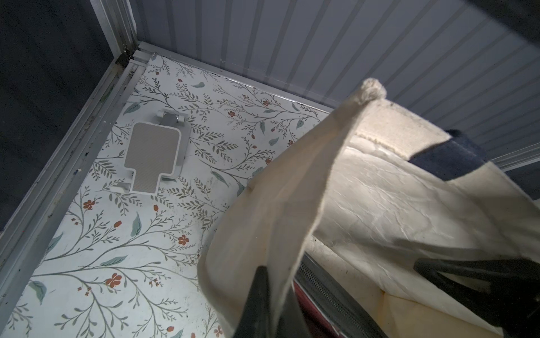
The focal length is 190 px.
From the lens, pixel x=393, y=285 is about 27.9 centimeters away.
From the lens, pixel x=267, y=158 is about 39.9 centimeters away.
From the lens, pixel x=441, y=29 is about 37.5 centimeters away.
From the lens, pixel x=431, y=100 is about 52.1 centimeters away.
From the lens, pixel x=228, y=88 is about 44.2 centimeters away.
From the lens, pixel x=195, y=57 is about 45.0 centimeters away.
